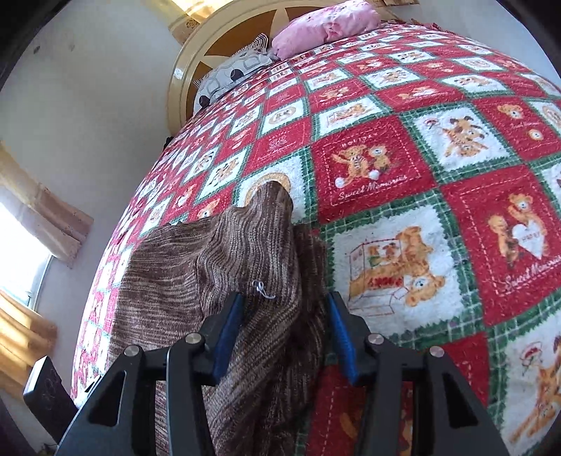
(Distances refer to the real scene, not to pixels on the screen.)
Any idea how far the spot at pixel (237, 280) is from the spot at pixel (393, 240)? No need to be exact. I get 10cm.
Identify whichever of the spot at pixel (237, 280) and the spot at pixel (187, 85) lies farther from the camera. The spot at pixel (187, 85) is deeper.
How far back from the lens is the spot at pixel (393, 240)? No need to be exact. Looks like 12cm.
